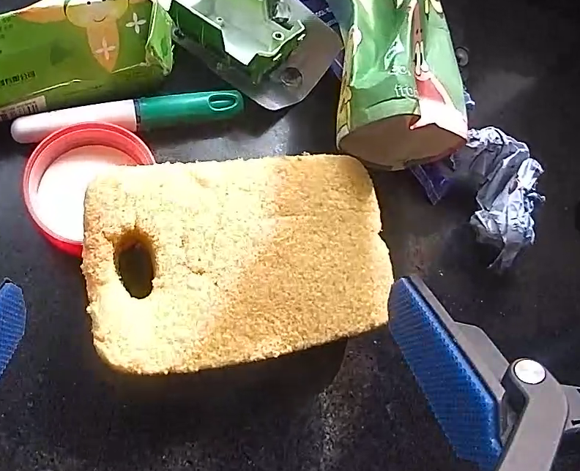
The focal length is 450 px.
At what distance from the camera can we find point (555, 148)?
270mm

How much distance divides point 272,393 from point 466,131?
0.13 meters

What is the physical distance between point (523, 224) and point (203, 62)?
0.17 meters

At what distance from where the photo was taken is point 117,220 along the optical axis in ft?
0.40

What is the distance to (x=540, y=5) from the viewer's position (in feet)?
1.17

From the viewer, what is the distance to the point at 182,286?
0.413 feet

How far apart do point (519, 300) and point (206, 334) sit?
0.17 metres

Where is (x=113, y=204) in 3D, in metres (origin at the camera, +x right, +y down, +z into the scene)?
(-0.051, -0.008, 0.123)

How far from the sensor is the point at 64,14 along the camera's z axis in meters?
0.14

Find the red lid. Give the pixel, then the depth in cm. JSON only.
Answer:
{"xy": [61, 184], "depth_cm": 15.7}

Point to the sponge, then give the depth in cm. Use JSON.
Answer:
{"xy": [237, 257], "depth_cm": 13.5}

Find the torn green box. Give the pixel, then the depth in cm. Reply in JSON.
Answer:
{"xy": [17, 60], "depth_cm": 13.9}

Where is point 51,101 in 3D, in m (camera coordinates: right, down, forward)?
(-0.095, -0.052, 0.157)

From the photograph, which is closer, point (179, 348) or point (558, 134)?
point (179, 348)

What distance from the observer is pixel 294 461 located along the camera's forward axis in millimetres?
156

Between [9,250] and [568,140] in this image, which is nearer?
[9,250]

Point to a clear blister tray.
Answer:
(244, 22)

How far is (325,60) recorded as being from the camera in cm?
19.7

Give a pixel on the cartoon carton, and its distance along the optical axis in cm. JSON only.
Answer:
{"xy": [398, 60], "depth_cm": 15.5}

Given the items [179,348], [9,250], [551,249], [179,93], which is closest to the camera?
[179,348]

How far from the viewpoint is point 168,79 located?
0.634ft

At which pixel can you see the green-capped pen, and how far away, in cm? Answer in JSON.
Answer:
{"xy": [126, 113], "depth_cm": 16.7}

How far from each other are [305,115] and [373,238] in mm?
79
